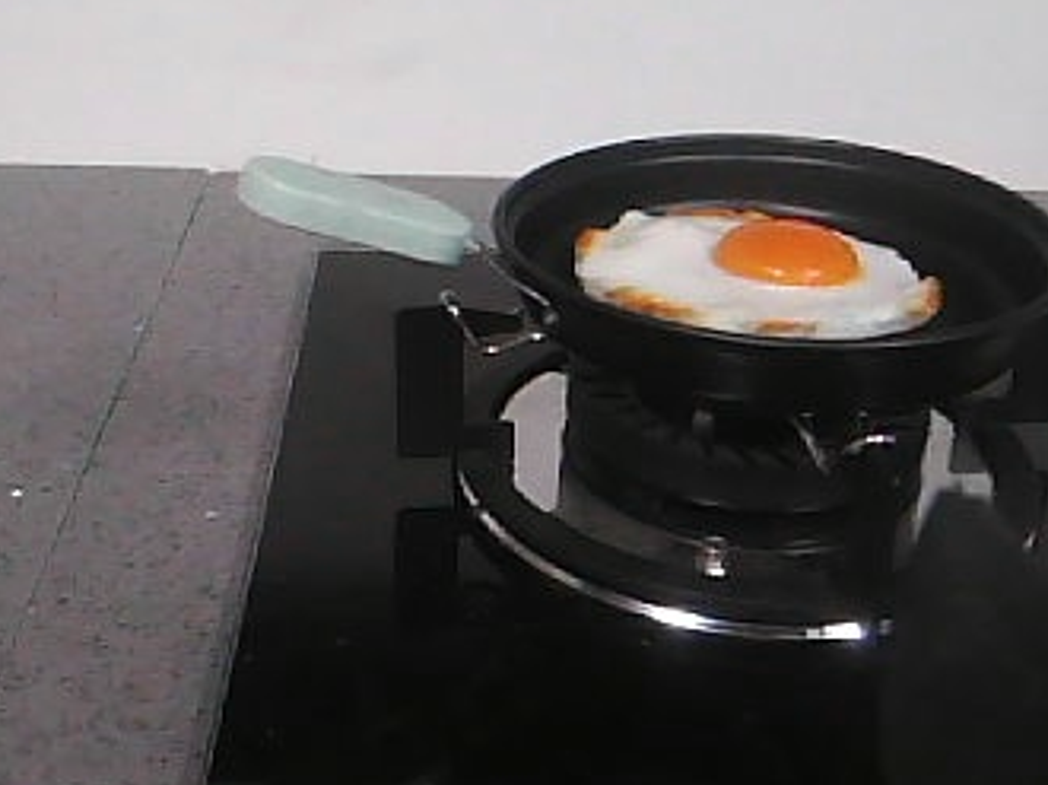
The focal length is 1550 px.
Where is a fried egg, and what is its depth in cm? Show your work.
Pixel: (732, 271)
Edges: (575, 250), (941, 296)
Apparent size = sqrt((941 - 575)^2 + (296 - 250)^2) = 369 px
Physical size: about 10.8 cm
Distance from the camera = focal length * physical size / apparent size = 1550 * 10.8 / 369 = 45.4 cm
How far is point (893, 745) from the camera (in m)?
0.106
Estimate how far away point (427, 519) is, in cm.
47.3
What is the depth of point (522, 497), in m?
0.461
